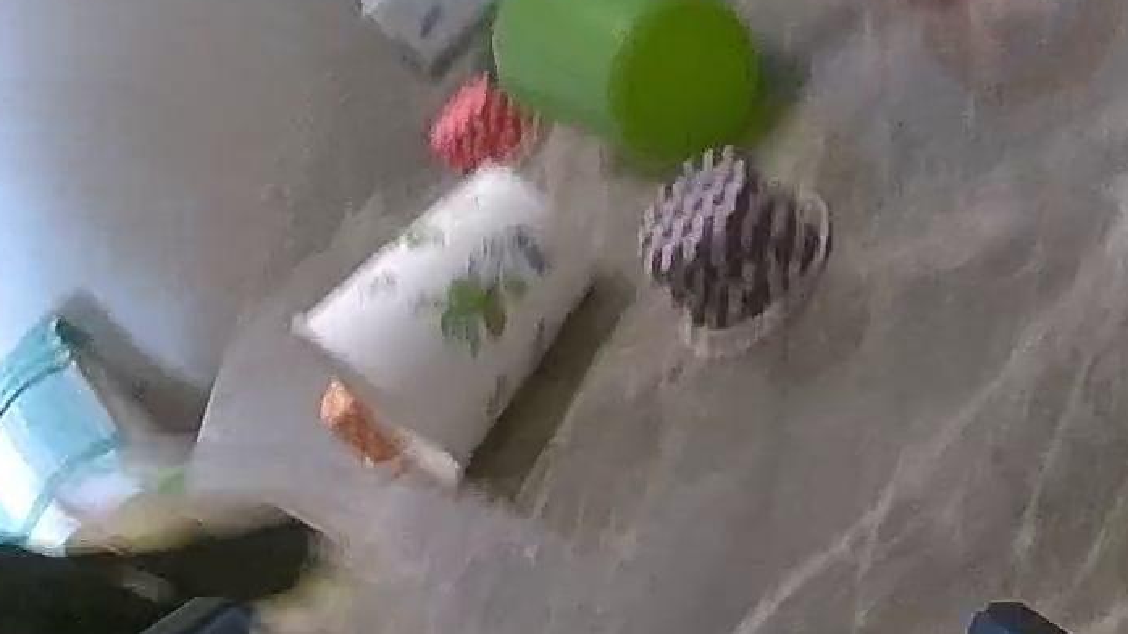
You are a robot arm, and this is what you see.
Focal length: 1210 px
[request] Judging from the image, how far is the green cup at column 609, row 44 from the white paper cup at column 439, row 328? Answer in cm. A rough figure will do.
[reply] 11 centimeters
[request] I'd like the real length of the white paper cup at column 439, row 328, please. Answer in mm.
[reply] 82 millimeters
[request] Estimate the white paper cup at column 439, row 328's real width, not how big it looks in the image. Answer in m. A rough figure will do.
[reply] 0.06 meters
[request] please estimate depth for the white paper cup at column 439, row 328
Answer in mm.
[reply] 355 millimeters
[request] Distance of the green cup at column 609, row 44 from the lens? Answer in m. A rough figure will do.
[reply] 0.38 meters
